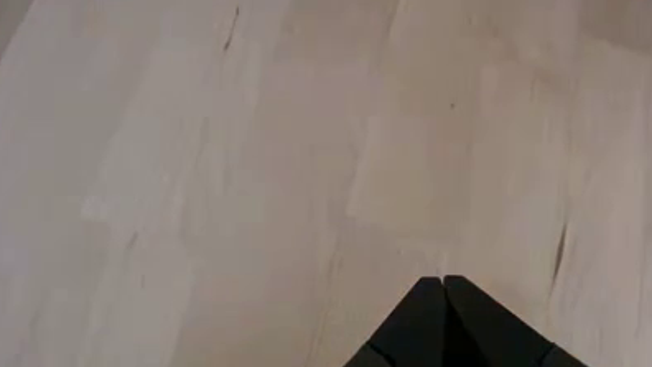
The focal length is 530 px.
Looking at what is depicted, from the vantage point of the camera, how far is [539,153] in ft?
0.800

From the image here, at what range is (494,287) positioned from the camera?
218mm

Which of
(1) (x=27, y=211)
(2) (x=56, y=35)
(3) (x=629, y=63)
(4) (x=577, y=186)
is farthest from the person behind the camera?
(3) (x=629, y=63)

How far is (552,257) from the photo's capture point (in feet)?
0.746

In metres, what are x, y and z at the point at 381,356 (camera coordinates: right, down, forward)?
(0.007, 0.023, 0.069)

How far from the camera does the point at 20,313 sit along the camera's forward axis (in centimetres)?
18.5

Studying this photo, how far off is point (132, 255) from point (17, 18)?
0.105m

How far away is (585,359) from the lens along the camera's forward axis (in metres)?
0.214

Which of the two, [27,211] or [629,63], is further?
[629,63]

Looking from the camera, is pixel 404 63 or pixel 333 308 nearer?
pixel 333 308

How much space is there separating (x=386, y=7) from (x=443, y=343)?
20.5cm

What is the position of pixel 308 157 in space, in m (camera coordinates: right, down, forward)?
(-0.007, -0.011, 0.223)

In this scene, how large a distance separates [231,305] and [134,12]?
0.127 metres

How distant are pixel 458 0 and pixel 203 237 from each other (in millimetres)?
169

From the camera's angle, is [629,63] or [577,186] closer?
[577,186]

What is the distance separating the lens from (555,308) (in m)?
0.220

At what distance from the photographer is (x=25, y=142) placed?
0.672ft

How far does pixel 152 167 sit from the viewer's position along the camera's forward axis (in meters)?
0.210

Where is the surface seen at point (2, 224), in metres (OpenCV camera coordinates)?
(-0.111, 0.015, 0.194)

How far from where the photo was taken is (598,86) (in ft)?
0.864

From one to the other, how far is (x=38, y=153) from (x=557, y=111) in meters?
0.225

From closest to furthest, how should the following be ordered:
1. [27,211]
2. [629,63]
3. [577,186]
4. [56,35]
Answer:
1. [27,211]
2. [56,35]
3. [577,186]
4. [629,63]

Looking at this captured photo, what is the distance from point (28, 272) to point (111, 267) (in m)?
0.026
